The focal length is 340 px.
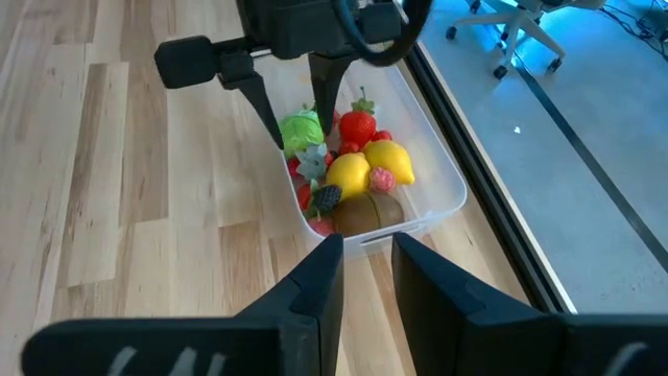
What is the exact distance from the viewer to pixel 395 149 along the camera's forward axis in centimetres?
33.0

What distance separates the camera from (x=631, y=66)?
2.041 meters

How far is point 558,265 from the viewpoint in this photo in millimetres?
1291

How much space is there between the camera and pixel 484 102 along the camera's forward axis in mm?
1714

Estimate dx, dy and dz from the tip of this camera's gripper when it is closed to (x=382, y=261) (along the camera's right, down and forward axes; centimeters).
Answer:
(3.1, 4.9, 21.4)

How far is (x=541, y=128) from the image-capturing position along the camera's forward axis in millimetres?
1672

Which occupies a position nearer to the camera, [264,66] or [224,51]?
[224,51]

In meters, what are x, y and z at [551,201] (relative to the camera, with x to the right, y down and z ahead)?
(0.912, 0.047, 1.448)

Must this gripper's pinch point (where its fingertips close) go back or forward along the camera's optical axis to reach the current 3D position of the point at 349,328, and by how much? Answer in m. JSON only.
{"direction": "forward", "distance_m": 0.180}

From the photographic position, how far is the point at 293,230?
328 mm

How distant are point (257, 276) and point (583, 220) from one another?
1.572 meters

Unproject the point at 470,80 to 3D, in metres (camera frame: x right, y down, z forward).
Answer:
(0.692, -0.578, 1.787)

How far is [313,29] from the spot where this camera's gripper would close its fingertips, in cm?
14.1

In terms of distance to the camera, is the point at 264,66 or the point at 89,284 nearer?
the point at 89,284

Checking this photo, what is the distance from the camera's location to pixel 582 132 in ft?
5.568

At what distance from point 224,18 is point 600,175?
175.8 cm

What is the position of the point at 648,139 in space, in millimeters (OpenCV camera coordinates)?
(1594, -262, 1731)

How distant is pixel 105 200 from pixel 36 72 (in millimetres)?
204

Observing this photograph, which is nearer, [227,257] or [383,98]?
[227,257]

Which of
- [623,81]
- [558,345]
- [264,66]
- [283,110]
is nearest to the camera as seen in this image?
[558,345]

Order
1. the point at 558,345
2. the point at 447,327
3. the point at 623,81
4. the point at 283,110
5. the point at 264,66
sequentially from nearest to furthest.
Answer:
the point at 558,345 → the point at 447,327 → the point at 283,110 → the point at 264,66 → the point at 623,81

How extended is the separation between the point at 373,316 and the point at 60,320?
0.829 feet

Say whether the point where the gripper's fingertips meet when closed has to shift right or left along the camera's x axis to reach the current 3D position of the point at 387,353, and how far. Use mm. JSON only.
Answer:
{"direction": "right", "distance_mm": 30}

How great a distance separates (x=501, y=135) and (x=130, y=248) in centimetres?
165.4

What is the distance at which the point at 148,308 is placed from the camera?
0.277 meters

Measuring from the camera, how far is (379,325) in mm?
293

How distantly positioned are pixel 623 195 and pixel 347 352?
5.857ft
